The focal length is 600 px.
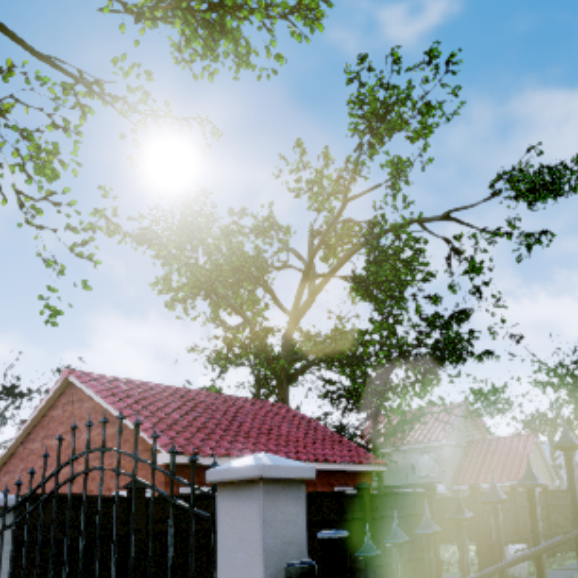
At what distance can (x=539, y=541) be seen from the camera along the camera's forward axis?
220 centimetres

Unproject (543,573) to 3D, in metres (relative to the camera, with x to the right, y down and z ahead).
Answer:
(1.00, 1.12, 2.15)

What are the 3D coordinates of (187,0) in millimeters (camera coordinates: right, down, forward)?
(-2524, -7484, 17561)

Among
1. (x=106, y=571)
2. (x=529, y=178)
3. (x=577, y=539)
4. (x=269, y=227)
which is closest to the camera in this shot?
(x=577, y=539)

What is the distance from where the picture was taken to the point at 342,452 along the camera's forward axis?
2280 centimetres

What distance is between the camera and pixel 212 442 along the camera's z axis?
18132mm

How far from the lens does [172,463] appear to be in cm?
390

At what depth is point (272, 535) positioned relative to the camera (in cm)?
307

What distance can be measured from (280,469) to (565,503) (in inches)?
917

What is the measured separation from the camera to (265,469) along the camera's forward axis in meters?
3.11

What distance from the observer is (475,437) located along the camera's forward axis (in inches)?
1729

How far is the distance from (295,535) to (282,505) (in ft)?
0.63

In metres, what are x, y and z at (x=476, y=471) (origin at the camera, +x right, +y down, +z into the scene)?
(12.98, 12.67, 39.07)

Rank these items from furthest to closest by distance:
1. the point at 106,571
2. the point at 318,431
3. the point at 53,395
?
the point at 318,431 → the point at 53,395 → the point at 106,571

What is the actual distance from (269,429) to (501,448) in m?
24.5

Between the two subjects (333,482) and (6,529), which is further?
(333,482)

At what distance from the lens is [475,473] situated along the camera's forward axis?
38986 millimetres

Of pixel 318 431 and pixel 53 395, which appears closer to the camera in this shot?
pixel 53 395

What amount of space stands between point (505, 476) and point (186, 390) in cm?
2397

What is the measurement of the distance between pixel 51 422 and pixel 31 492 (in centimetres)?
1779

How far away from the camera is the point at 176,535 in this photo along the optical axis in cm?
916

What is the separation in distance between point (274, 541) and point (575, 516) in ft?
5.15

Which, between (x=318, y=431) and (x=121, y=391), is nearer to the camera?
(x=121, y=391)
